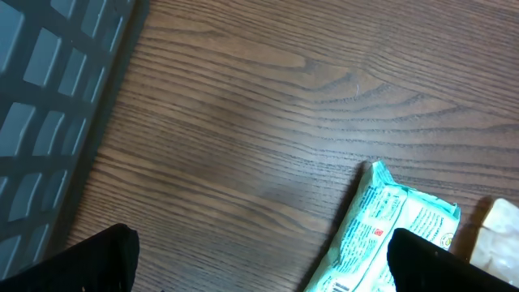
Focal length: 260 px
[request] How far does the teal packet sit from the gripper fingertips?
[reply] 12.8cm
